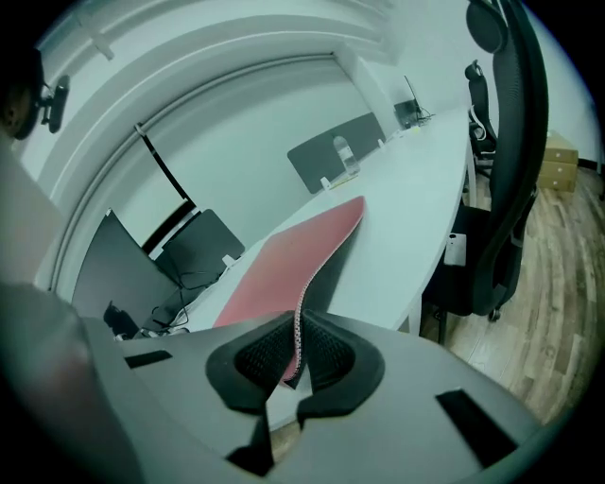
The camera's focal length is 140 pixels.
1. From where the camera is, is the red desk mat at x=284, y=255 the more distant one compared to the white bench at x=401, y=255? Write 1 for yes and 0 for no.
1
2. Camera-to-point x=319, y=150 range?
approx. 25.4 inches
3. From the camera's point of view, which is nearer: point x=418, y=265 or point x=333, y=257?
point x=418, y=265
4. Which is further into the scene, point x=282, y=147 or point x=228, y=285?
point x=282, y=147
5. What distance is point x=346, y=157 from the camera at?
approx. 23.7 inches
